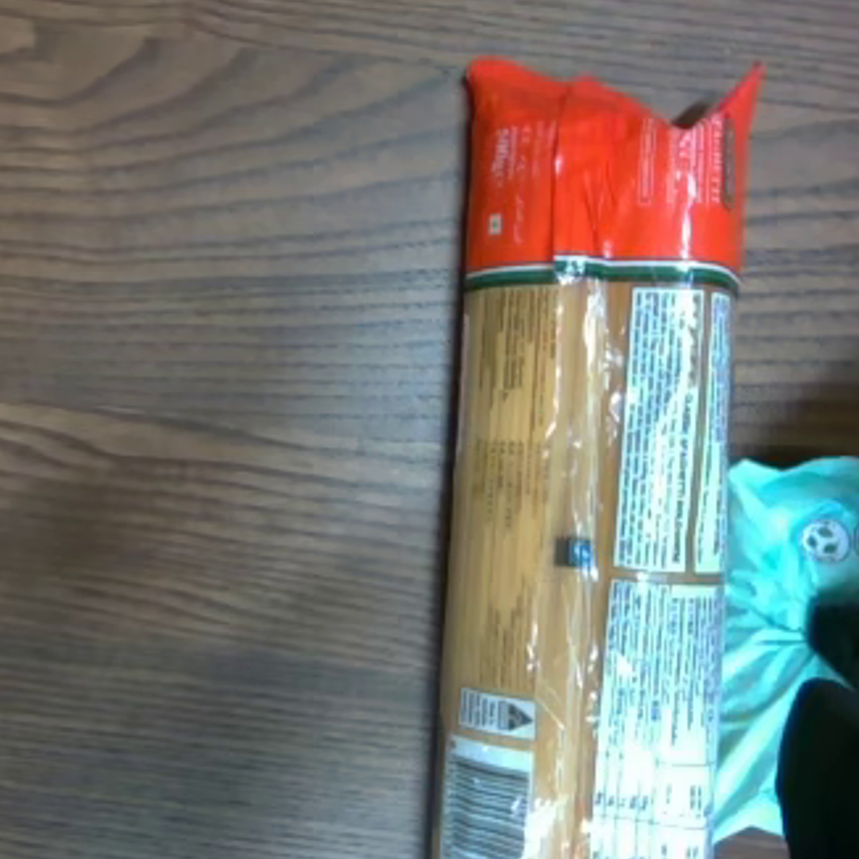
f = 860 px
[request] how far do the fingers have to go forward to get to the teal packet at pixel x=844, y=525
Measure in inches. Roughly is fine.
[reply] roughly 5 in
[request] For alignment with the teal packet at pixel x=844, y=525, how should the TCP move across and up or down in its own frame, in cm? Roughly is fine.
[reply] right: 15 cm, then down: 6 cm
